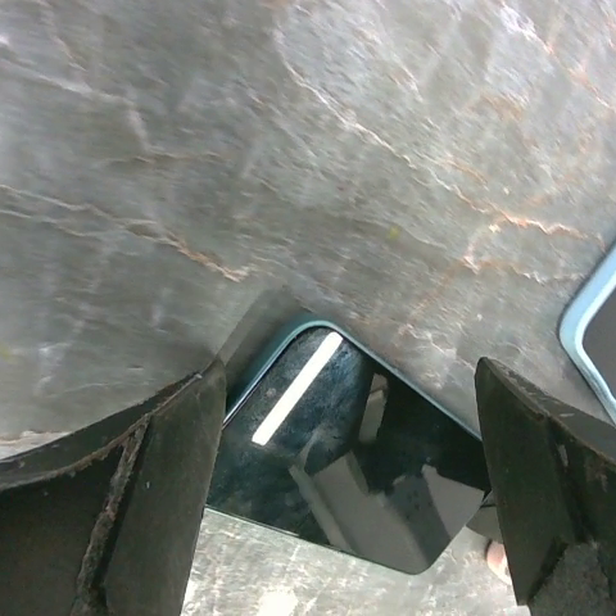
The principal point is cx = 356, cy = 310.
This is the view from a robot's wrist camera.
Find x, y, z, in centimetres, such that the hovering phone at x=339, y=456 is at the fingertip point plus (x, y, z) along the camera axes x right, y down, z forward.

(-0.4, 3.3, 3.0)

